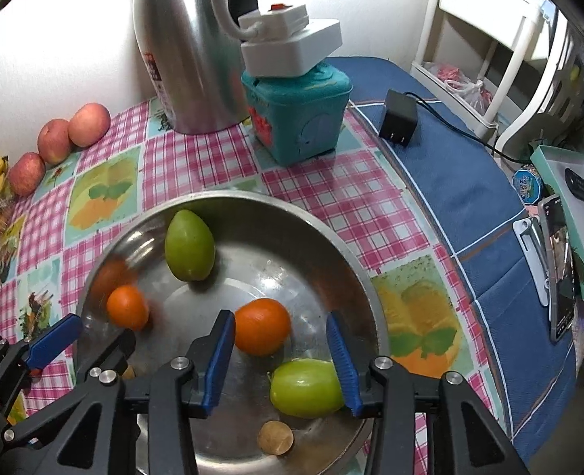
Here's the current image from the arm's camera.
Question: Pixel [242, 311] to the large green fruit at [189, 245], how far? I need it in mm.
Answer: 59 millimetres

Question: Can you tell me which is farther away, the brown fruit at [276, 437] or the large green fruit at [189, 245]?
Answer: The large green fruit

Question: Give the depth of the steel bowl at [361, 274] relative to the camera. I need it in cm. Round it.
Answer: 16 centimetres

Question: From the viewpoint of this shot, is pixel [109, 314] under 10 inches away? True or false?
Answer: True

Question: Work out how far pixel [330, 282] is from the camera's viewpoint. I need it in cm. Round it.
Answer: 17 centimetres

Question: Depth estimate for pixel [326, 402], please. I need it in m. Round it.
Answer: 0.12 metres

